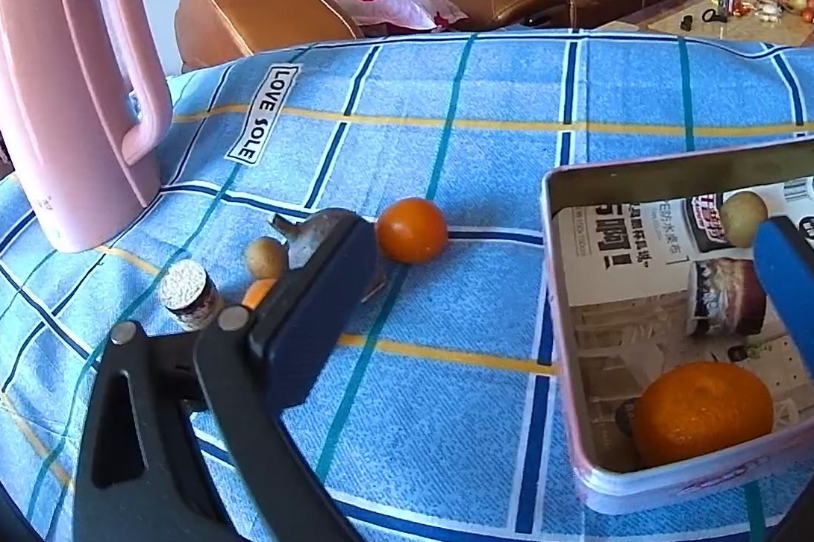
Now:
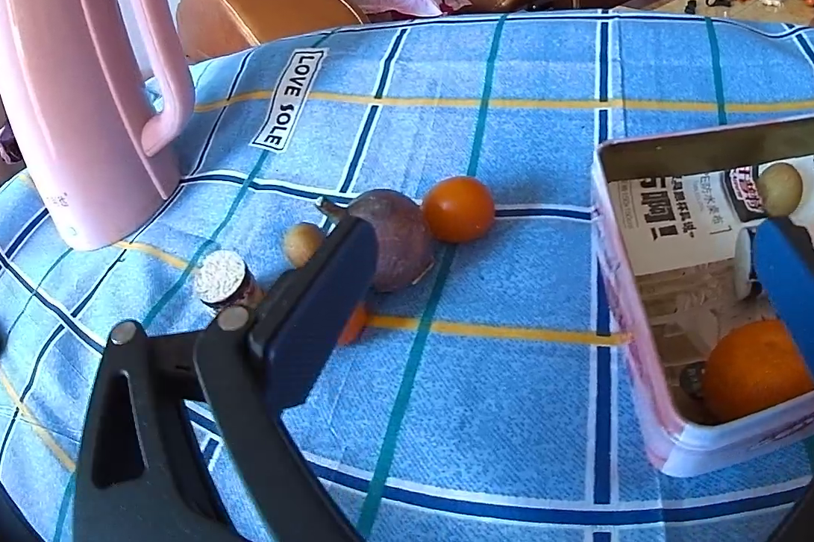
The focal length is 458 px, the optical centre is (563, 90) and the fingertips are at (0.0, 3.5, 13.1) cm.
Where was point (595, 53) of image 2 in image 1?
[561, 74]
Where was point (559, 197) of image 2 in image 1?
[515, 221]
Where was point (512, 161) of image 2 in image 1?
[471, 183]
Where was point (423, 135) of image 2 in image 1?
[387, 154]
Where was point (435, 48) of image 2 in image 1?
[404, 67]
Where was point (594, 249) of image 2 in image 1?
[544, 275]
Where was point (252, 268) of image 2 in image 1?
[215, 278]
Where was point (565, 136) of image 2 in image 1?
[527, 159]
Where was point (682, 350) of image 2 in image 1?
[622, 383]
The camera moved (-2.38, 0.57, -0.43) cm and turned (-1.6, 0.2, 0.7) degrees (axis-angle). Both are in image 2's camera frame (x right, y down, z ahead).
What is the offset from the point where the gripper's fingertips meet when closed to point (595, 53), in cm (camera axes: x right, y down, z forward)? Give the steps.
In image 1: (561, 74)
Lens distortion: small
Without the rotation = (561, 74) rotated by (1.6, -0.2, -0.7) degrees = (559, 61)
Disparity in x = 559 - 595 = -36 px
Pixels from centre = 559 - 563 = -4 px
Depth = (focal length × move right - pixels from centre × move ahead) / disparity = (458 × (-2.38) - (-4) × (-0.43)) / (-36) = (-1090.04 - 1.72) / (-36) = -1091.76 / (-36) = 30.3 cm
Right of the camera = (x - centre x) × depth / focal length = (595 - 563) × 30.3 / 458 = 2.1 cm
Down from the camera = (y - centre y) × depth / focal length = (53 - 90) × 30.3 / 458 = -2.4 cm
From the fingertips = (right, down, depth) - fingertips = (2.1, -2.4, 30.3) - (0.0, 3.5, 13.1) = (2.1, -5.9, 17.2) cm
Between the fingers? no
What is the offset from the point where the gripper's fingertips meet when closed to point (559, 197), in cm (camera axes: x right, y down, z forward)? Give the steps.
In image 1: (515, 221)
Lens distortion: small
Without the rotation = (515, 221) rotated by (1.6, -0.2, -0.7) degrees = (515, 208)
Disparity in x = 515 - 559 = -44 px
Pixels from centre = 515 - 563 = -48 px
Depth = (focal length × move right - pixels from centre × move ahead) / disparity = (458 × (-2.38) - (-48) × (-0.43)) / (-44) = (-1090.04 - 20.64) / (-44) = -1110.68 / (-44) = 25.2 cm
Right of the camera ≈ -0.2 cm
Down from the camera ≈ 6.1 cm
From the fingertips = (right, down, depth) - fingertips = (-0.2, 6.1, 25.2) - (0.0, 3.5, 13.1) = (-0.2, 2.6, 12.1) cm
Between the fingers? no
